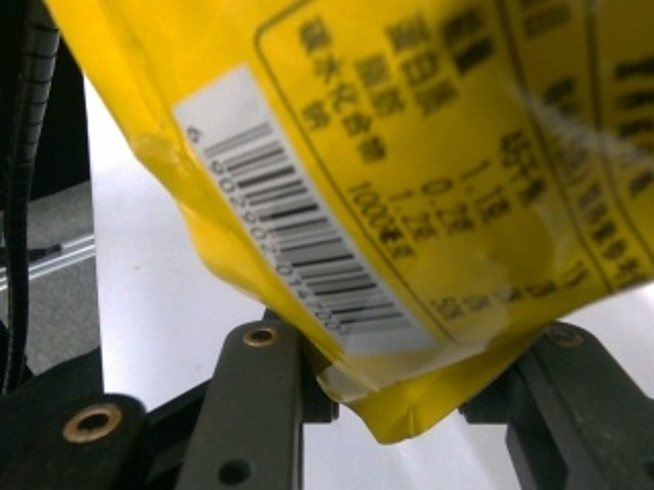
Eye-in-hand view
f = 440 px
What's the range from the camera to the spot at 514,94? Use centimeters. 3.7 cm, roughly.
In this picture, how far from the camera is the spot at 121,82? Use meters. It's 0.049 m away.
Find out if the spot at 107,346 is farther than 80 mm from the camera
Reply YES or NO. YES
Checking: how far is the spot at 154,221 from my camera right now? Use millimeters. I'd say 250 mm.
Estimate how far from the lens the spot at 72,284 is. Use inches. I'd estimate 43.5 in.
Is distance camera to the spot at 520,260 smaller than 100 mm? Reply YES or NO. YES
